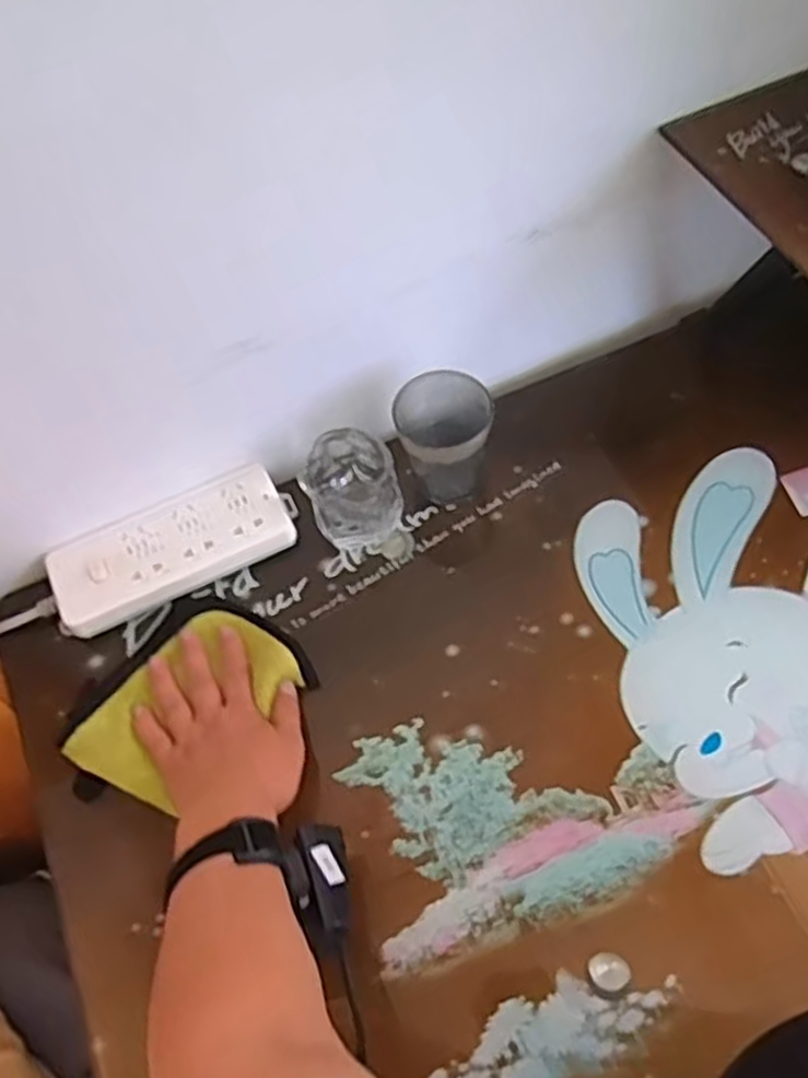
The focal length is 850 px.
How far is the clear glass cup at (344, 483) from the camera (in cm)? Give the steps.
Edges: (353, 428), (353, 553)
Real size ≈ 10.2 cm
Size in the image = 553 − 428 = 125 px
Distance from the camera = focal length × real size / size in the image = 850 × 10.2 / 125 = 69.4 cm
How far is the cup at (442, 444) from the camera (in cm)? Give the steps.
Edges: (442, 369), (442, 504)
Real size ≈ 11.1 cm
Size in the image = 504 − 369 = 135 px
Distance from the camera = focal length × real size / size in the image = 850 × 11.1 / 135 = 69.9 cm
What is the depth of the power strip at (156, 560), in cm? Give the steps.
Edges: (54, 601), (281, 498)
Real size ≈ 20.2 cm
Size in the image = √((281 − 54)² + (601 − 498)²) = 249 px
Distance from the camera = focal length × real size / size in the image = 850 × 20.2 / 249 = 69.0 cm
